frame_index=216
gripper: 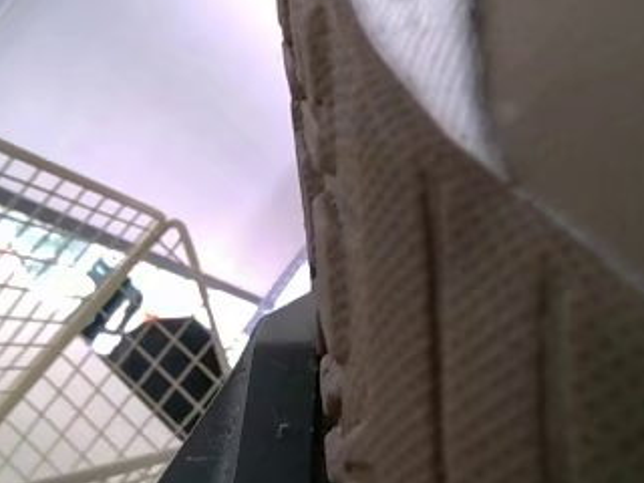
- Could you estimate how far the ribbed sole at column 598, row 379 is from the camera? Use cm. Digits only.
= 4.5
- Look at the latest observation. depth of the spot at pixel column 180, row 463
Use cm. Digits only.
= 6.8
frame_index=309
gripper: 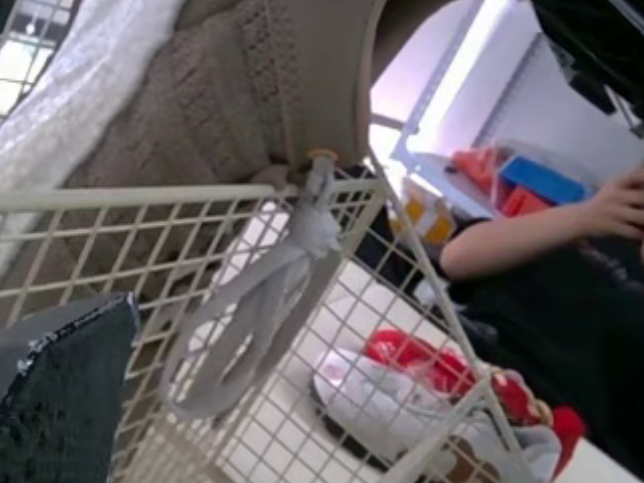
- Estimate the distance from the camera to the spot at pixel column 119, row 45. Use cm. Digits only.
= 19.6
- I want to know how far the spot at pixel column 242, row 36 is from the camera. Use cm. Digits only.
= 19.3
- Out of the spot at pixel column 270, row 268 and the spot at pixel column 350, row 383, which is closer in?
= spot at pixel column 270, row 268
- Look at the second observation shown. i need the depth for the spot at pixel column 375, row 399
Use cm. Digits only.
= 48.8
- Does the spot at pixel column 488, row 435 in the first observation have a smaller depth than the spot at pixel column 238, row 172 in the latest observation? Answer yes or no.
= yes
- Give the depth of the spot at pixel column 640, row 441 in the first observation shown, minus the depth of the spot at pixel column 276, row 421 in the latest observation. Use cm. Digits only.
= -42.8
